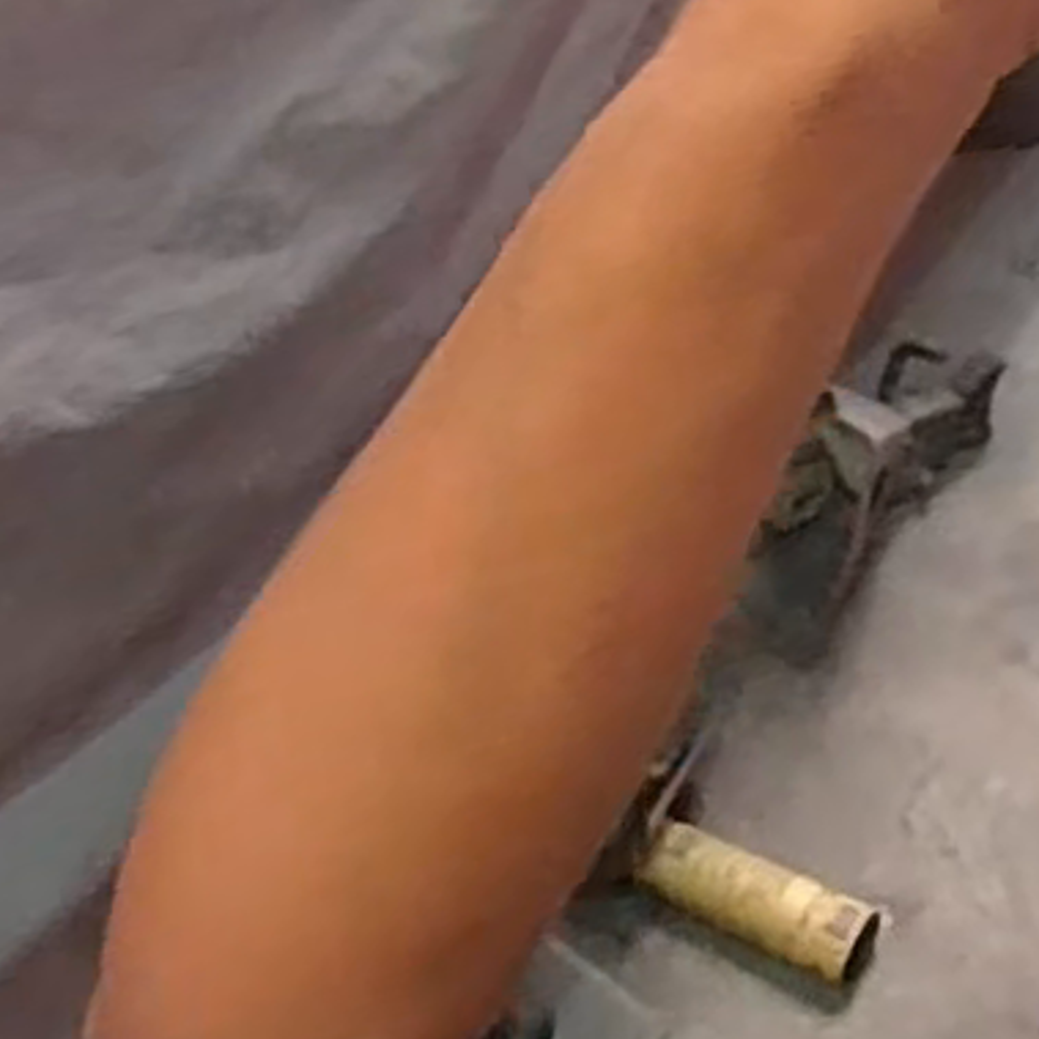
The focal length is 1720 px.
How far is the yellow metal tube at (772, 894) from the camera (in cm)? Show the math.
Edges: (644, 852), (869, 957)
Actual span ≈ 15.7 cm
Span in the image = √((869 - 644)² + (957 - 852)²) = 248 px
Distance from the camera = focal length · actual span / span in the image = 1720 · 15.7 / 248 = 108.9 cm
